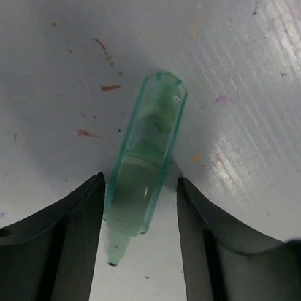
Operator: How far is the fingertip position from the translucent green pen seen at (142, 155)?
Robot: about 2.4 centimetres
